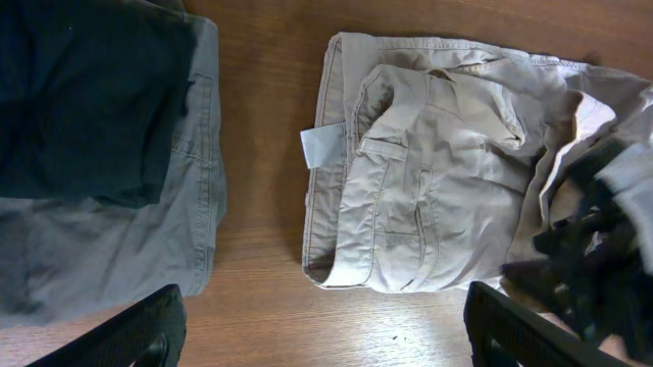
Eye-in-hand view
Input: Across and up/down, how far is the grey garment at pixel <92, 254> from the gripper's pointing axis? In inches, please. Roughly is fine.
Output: Go 6 in to the left and 3 in down.
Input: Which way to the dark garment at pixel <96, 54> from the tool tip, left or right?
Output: That's left.
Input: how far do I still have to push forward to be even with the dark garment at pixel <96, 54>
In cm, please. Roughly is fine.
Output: Roughly 14 cm.
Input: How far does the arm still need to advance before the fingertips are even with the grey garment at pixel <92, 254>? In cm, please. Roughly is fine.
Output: That'd be 11 cm.
